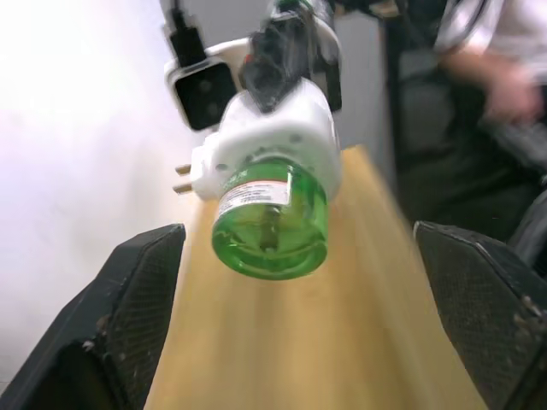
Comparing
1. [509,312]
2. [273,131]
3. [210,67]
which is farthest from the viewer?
[210,67]

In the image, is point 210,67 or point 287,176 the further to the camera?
point 210,67

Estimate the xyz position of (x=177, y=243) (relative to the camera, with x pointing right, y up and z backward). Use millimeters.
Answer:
(-26, -11, -95)

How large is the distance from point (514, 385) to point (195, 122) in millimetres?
220

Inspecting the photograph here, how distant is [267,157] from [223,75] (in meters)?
0.122

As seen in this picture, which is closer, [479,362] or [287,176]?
[479,362]

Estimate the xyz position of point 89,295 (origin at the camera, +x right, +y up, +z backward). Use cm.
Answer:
(-3.6, -1.8, -6.7)

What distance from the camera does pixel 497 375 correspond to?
0.215 feet

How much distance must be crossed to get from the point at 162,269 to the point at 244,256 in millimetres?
43

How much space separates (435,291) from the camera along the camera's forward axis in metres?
0.092

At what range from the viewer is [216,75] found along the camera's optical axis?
22.3cm

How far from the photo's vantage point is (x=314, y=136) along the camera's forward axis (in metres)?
0.128

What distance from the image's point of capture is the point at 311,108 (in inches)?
5.20

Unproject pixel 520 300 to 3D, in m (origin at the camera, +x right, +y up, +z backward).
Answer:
(0.046, -0.018, -0.060)

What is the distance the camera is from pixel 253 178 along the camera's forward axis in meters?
0.121

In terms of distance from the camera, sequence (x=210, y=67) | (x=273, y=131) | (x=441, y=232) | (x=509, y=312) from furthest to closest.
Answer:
(x=210, y=67), (x=273, y=131), (x=441, y=232), (x=509, y=312)

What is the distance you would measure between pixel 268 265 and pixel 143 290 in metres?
0.060

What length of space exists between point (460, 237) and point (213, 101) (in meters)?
0.190

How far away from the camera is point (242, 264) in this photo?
0.124 metres

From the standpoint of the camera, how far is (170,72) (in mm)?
225

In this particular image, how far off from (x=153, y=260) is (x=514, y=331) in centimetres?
7.4

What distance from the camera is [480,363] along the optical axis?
0.071 m

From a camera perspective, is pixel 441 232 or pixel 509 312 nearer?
pixel 509 312
